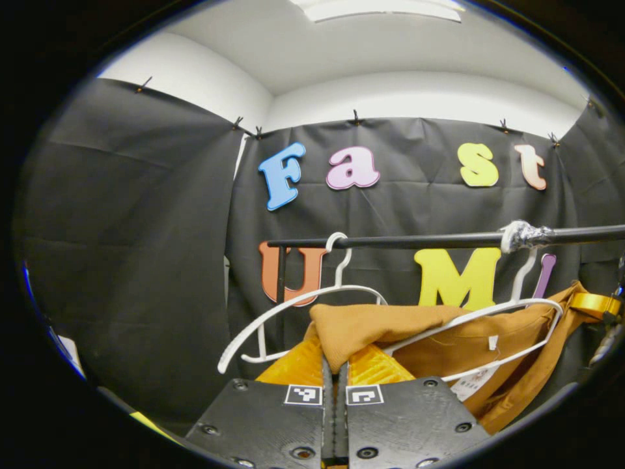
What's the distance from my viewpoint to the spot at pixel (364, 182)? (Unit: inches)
29.3 in.
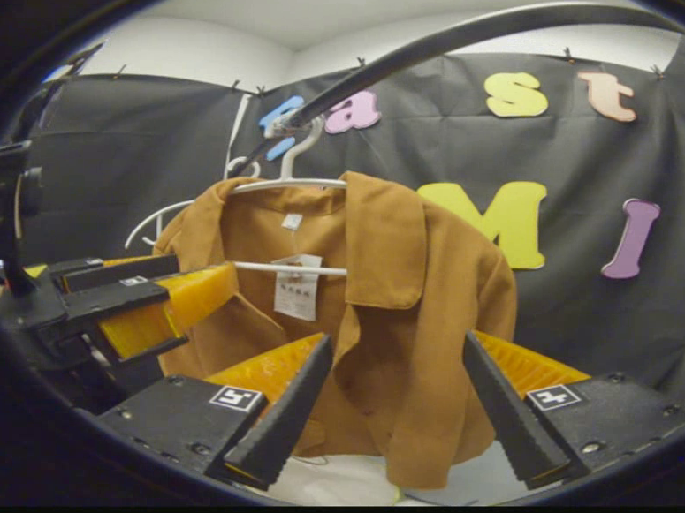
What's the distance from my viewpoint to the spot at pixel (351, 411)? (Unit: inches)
11.6 in.
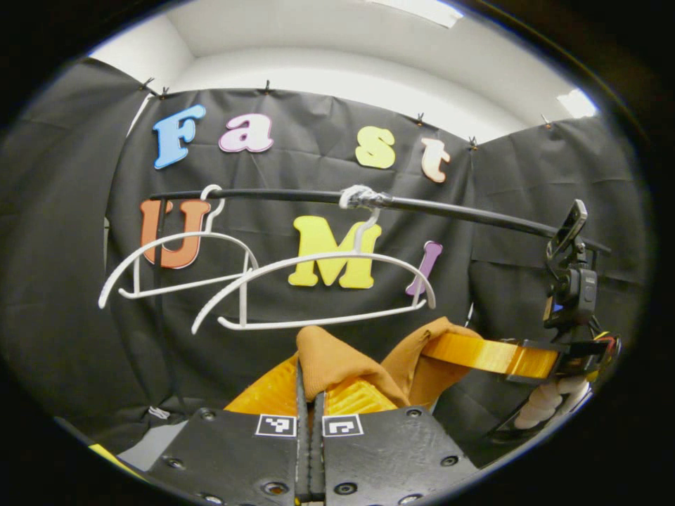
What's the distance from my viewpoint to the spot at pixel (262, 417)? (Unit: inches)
2.3 in.
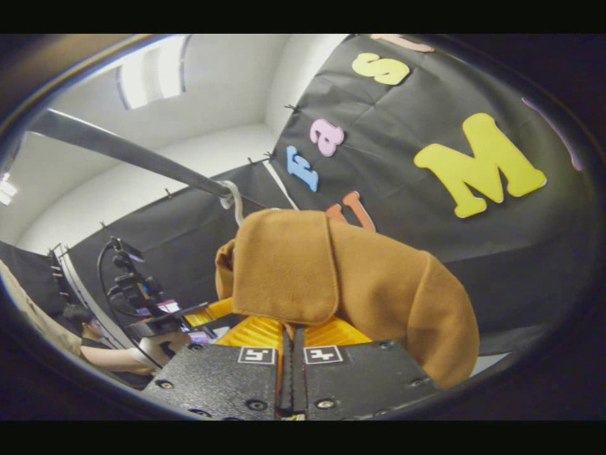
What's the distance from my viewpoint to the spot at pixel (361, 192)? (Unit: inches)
29.7 in.
